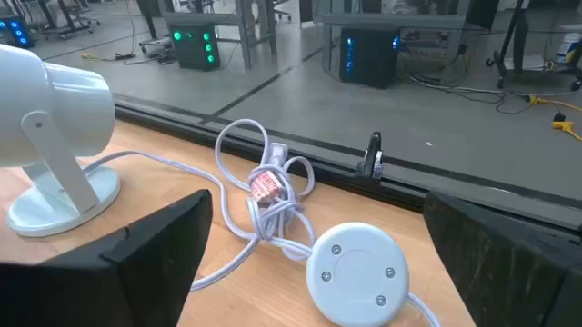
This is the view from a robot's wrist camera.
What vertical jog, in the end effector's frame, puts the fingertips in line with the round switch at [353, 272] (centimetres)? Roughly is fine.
9cm down
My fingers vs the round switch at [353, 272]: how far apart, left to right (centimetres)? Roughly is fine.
3cm right
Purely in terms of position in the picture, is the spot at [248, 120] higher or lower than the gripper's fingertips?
Higher
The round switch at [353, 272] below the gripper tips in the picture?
Yes
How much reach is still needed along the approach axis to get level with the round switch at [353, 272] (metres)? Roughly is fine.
Approximately 0.07m
